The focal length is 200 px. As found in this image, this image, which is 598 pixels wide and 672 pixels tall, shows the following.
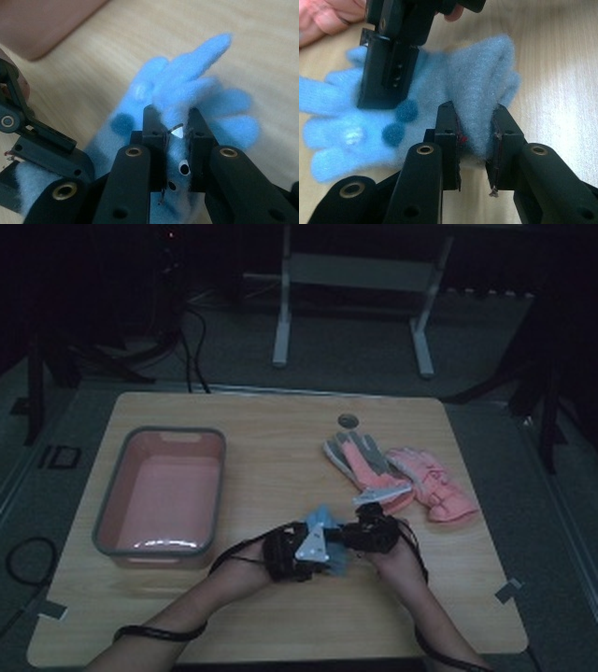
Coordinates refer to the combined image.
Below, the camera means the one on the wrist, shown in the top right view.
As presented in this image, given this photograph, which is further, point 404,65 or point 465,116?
point 404,65

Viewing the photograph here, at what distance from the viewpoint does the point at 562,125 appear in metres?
0.137

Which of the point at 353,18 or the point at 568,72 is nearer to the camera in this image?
the point at 568,72

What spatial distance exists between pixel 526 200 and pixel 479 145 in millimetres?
26

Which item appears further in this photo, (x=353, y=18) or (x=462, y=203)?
(x=353, y=18)

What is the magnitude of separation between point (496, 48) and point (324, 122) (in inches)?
4.11

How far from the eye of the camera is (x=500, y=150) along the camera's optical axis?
7.4cm

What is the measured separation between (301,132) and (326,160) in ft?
0.318

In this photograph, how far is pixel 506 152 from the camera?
0.240ft

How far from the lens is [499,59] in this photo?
0.311 ft

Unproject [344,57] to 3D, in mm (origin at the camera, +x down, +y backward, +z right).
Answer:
(-54, -201, -103)

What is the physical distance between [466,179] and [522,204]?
0.219ft

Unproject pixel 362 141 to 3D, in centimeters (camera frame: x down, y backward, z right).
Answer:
(1.5, -10.4, -4.4)

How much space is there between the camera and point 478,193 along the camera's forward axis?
13.0cm

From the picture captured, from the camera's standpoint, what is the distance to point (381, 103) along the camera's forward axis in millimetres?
133

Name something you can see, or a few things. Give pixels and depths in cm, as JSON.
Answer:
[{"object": "blue glove", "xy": [393, 116], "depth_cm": 11.6}]

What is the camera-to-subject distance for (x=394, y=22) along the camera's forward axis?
0.113m

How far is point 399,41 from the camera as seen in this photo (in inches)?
4.65
